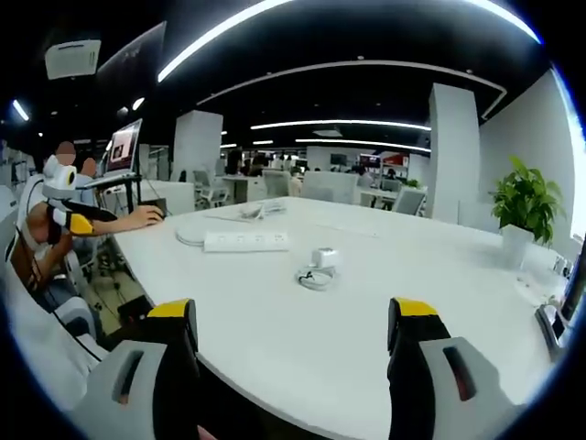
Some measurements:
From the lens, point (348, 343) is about 0.19 m away.
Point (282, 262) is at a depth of 0.41 m.
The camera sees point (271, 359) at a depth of 0.17 m.
